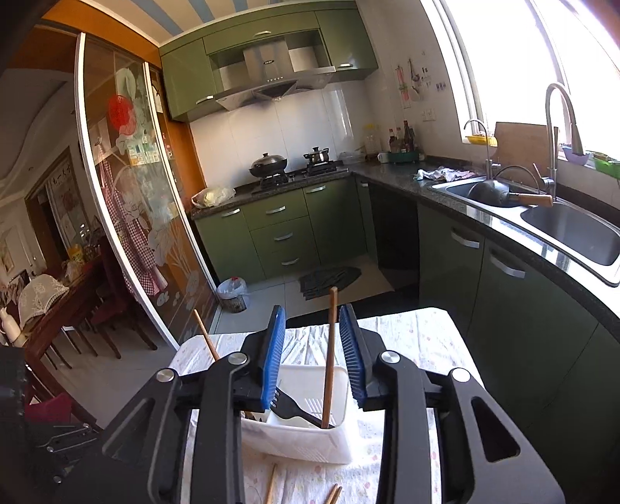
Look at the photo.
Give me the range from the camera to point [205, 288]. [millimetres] 1728 mm
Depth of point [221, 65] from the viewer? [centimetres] 155.8 cm
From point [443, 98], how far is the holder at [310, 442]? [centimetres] 166.3 cm
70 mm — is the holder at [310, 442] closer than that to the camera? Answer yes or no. no
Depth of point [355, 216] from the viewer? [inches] 72.0 in
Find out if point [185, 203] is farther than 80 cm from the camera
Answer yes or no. yes
